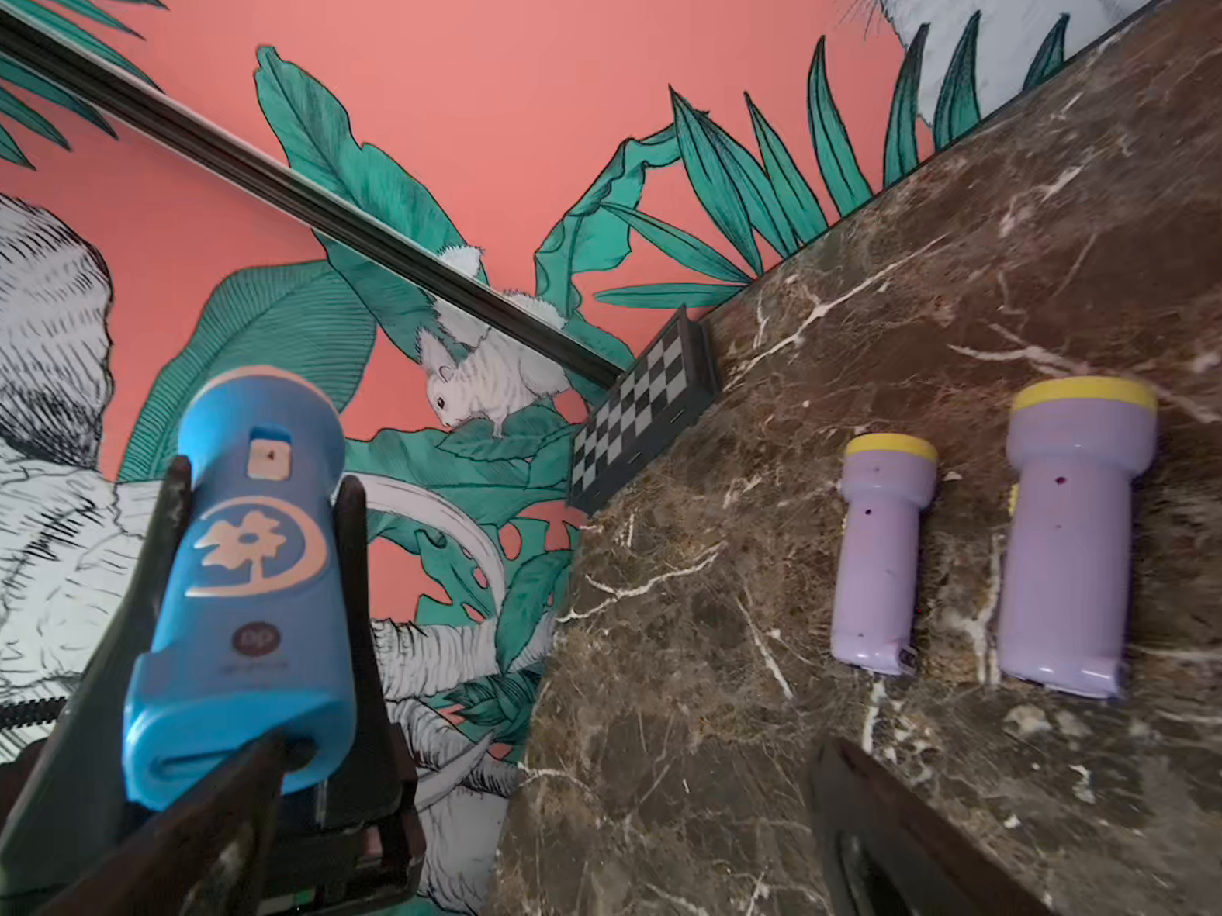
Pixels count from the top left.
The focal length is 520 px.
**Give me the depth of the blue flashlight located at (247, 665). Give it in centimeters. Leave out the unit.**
9.1

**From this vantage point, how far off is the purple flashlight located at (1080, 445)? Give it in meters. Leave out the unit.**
0.214

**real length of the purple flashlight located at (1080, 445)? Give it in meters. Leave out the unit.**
0.119

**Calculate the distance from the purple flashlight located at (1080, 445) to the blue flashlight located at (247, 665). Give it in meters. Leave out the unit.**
0.301

